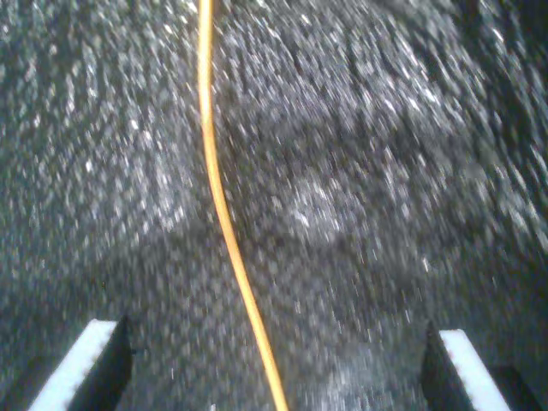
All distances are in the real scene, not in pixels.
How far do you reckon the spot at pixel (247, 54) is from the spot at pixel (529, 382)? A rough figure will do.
24 cm
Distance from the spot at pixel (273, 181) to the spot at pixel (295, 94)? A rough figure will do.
5 cm
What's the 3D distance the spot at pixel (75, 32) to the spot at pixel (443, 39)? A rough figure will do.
21 cm
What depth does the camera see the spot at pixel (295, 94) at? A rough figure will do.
30 cm
